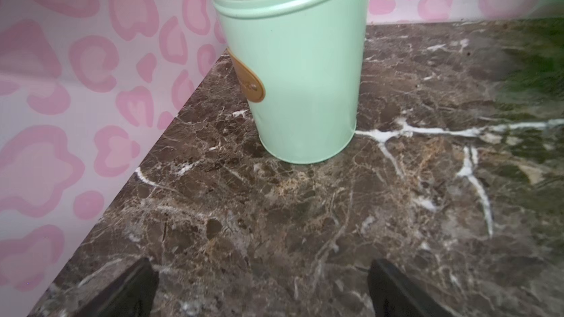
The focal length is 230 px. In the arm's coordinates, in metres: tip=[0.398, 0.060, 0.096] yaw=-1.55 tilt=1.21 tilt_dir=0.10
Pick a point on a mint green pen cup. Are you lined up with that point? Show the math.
Mint green pen cup: pixel (291, 62)
Spot straight below the gripper: (291, 304)
Gap right in the image ≈ 0.024 m
Gap up in the image ≈ 0.103 m
Image right, in the arm's axes = (cos(yaw), sin(yaw)) = (cos(-1.55), sin(-1.55)) = (0.021, -1.000)
Image up, in the arm's axes = (-sin(yaw), cos(yaw)) = (1.000, 0.021)
Move = gap right * image right + gap up * image up = 0.024 * (0.021, -1.000) + 0.103 * (1.000, 0.021) = (0.104, -0.022) m
Target = tip + move = (0.398, 0.060) + (0.104, -0.022) = (0.502, 0.038) m
Distance to move = sqrt(0.104^2 + (-0.022)^2) = 0.106 m
Lined up (within 0.02 m)? 0.106 >= 0.02, so no
